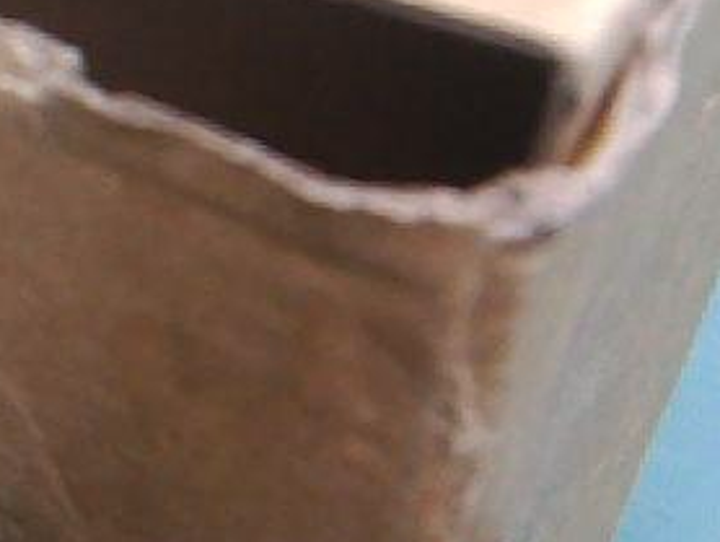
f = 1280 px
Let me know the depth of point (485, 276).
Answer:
Depth: 3.0 in.
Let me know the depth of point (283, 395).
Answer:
Depth: 3.4 in.
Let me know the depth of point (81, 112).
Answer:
Depth: 3.2 in.
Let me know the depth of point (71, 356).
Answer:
Depth: 3.7 in.
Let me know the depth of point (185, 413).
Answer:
Depth: 3.6 in.
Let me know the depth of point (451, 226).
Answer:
Depth: 2.9 in.
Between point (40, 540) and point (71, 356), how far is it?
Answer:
Close to 1.0 in.
